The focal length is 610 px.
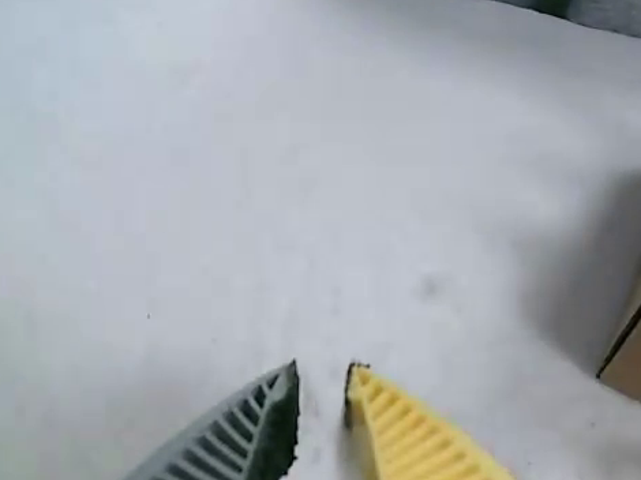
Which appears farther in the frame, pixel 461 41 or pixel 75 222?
pixel 461 41

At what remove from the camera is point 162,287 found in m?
0.243

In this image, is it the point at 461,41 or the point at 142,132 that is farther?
the point at 461,41

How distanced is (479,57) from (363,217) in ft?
0.527

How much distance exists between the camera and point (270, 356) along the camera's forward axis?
223 millimetres

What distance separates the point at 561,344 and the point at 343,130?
15.3cm

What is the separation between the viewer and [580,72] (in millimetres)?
367

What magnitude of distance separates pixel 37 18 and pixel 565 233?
32.4 cm

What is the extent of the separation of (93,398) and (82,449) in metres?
0.018

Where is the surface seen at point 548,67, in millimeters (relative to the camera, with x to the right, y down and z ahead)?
(137, -104, 370)

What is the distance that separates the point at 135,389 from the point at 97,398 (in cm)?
1.2

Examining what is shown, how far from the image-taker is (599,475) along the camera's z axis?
0.196 metres

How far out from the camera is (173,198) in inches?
10.94

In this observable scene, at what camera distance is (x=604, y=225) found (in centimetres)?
27.7

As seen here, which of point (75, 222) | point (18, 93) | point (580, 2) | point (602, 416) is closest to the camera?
point (602, 416)

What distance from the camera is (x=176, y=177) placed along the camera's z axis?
287 millimetres

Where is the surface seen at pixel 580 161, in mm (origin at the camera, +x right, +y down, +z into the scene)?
(131, -40, 308)

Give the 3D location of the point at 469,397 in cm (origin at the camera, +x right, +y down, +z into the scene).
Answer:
(5.3, 5.6, 21.4)

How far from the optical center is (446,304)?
0.796ft

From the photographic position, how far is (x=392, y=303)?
0.792ft

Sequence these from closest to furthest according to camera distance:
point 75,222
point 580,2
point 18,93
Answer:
point 75,222
point 18,93
point 580,2

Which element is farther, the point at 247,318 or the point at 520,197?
the point at 520,197
